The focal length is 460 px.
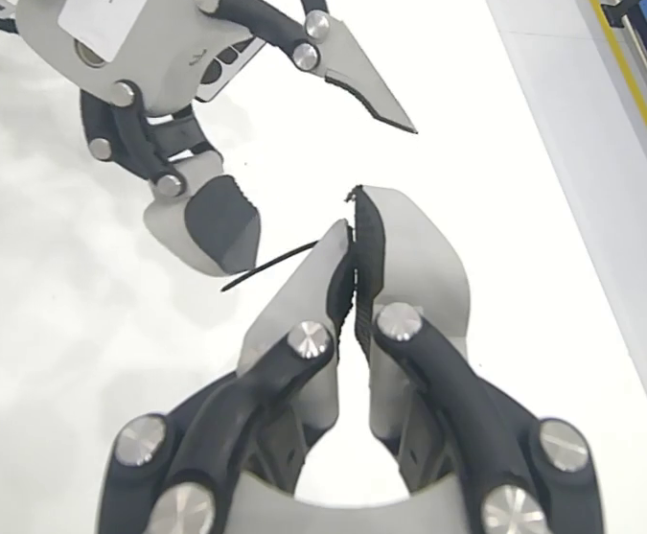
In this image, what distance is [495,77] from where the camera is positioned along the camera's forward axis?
492mm

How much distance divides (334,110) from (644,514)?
1.659 feet

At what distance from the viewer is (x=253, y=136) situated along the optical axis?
1.145 ft

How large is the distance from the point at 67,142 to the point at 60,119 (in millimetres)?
17

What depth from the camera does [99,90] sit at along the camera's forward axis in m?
0.145

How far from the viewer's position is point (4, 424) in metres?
0.254

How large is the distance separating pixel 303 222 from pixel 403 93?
0.187 m

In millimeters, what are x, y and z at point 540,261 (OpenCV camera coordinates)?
(241, -9, 454)

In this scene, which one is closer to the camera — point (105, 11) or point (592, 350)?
point (105, 11)

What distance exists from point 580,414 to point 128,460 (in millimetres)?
472

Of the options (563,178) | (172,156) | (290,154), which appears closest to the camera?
(172,156)

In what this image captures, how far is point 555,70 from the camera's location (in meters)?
1.621

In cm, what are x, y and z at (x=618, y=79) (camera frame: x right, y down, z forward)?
(135.8, -86.2, 177.4)

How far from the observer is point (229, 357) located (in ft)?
1.012

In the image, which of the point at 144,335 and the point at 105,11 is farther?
the point at 144,335

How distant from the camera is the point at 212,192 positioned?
167 mm

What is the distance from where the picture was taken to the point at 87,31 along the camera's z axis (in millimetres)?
137
